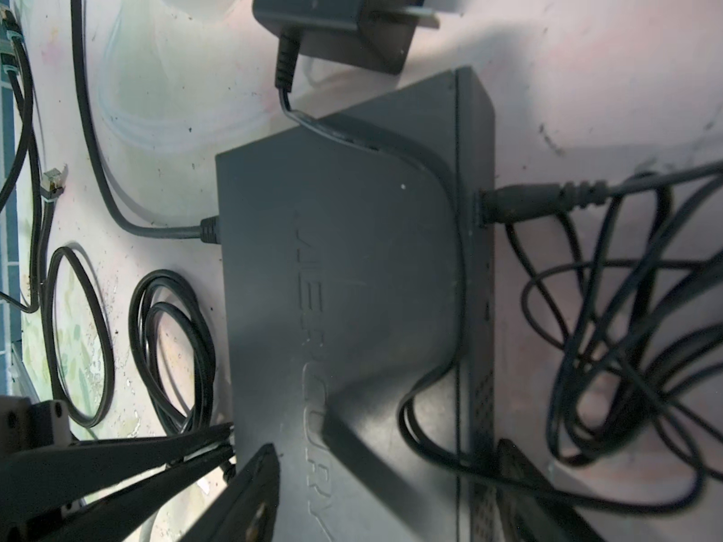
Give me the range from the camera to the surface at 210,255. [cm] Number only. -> 17.9
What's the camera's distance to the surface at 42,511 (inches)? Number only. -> 3.6
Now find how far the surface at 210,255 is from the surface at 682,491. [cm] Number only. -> 20.6
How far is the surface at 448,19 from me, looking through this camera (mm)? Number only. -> 93
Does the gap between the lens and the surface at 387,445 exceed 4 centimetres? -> Yes.
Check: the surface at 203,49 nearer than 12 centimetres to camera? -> No.
